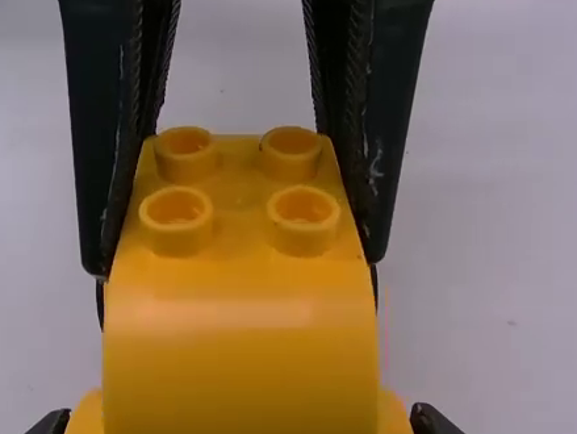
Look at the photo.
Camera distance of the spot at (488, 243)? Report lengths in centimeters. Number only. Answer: 15.5
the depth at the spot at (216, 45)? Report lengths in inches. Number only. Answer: 9.6
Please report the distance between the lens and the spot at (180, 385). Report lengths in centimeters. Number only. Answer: 5.9
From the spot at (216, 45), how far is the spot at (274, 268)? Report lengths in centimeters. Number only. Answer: 19.9
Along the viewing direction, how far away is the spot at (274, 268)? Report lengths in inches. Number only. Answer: 2.6
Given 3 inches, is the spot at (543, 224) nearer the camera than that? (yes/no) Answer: No.
